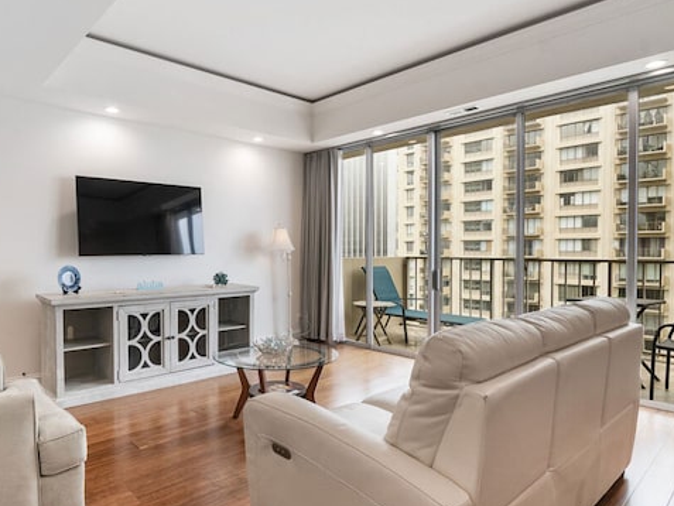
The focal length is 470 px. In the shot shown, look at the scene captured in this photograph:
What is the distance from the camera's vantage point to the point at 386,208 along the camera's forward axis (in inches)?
209

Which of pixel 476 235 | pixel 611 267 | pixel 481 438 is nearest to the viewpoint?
pixel 481 438

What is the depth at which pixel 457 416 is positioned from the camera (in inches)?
49.8

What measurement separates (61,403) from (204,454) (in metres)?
1.43

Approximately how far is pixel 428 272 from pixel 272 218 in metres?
1.92

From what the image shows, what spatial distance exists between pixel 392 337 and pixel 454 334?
166 inches

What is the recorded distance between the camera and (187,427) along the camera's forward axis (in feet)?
9.62

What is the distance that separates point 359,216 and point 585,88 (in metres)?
2.55

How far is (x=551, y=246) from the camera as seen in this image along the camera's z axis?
13.3 feet

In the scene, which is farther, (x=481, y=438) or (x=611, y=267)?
(x=611, y=267)

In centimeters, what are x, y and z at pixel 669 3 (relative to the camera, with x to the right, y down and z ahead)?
(201, -152, 306)

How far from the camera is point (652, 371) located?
371 cm

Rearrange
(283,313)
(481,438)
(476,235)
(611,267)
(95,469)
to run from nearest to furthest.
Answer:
(481,438), (95,469), (611,267), (476,235), (283,313)

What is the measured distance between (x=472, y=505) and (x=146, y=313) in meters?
3.16

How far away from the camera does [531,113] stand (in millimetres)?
4133

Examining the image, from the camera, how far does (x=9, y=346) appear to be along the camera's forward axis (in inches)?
136

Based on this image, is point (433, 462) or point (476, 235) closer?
point (433, 462)

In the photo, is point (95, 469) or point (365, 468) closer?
point (365, 468)

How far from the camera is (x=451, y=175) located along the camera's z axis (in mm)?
4696

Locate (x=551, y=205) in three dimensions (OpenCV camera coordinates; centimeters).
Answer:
(177, -39, 406)

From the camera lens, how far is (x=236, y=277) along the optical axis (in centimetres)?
508

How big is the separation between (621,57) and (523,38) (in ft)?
2.24

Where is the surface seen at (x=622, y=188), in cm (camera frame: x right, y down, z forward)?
(212, -48, 371)
